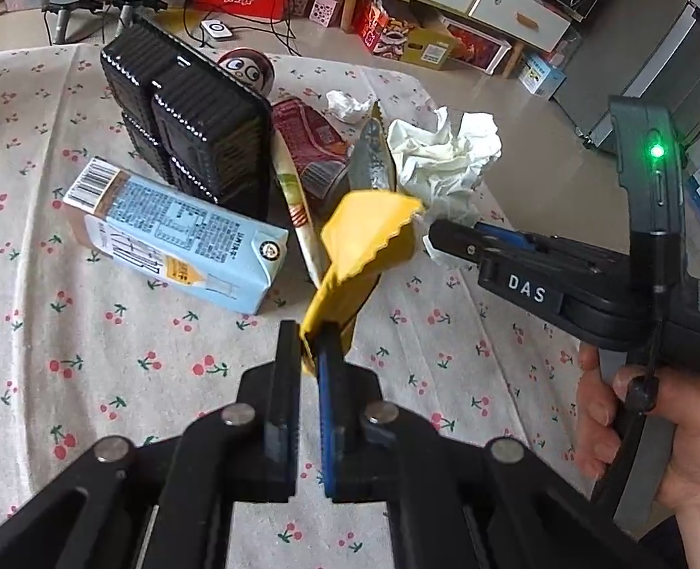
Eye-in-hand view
Pixel (219, 37) is how far from the camera? Roughly is fine. -> 84 cm
At what distance from the camera does pixel (417, 468) appear? Roughly is fine. -> 7 cm
From this vantage point, how far off is pixel (464, 286)? Roughly is fine. -> 30 cm
What distance separates pixel (316, 124) from the camera? Roughly is fine. -> 27 cm
Pixel (495, 474) is less than 3.4 cm from camera, true? Answer yes or no. -> No
How do pixel (387, 202) and pixel (13, 373) compare, which is closer to the camera? -> Pixel (387, 202)
